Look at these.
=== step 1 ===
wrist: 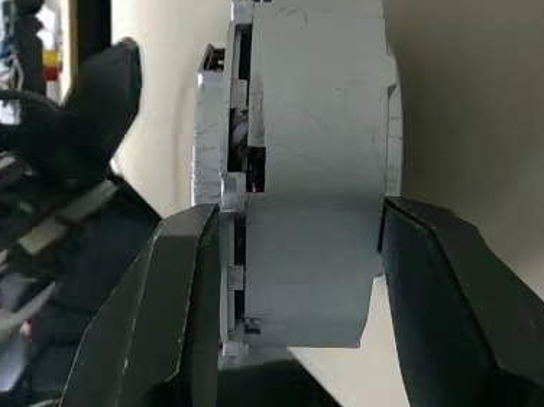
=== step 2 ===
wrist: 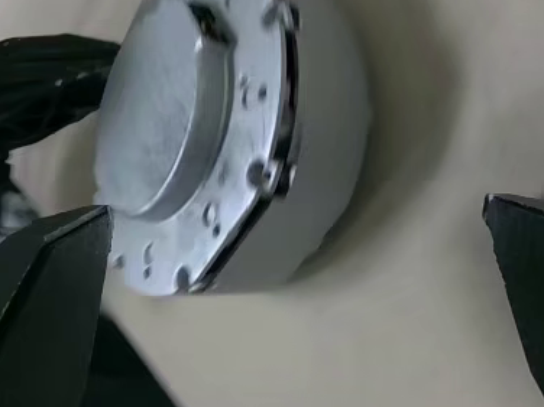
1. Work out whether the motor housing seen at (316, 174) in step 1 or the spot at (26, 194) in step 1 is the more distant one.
The spot at (26, 194) in step 1
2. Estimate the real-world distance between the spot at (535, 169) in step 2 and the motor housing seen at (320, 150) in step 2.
4.1cm
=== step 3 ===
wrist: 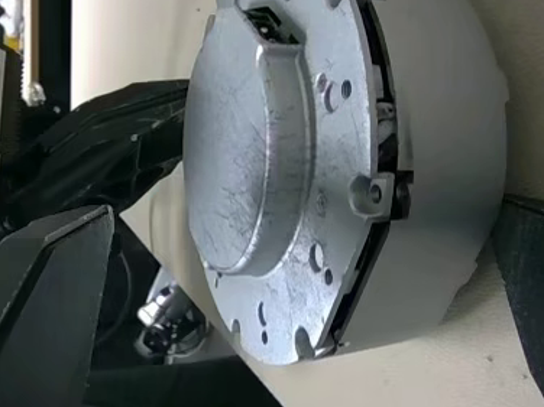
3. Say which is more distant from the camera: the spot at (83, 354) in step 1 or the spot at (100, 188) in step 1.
The spot at (100, 188) in step 1
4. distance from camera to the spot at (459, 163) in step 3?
9.2cm
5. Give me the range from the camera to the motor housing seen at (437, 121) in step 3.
8.9cm
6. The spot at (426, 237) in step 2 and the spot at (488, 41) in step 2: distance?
4.3cm
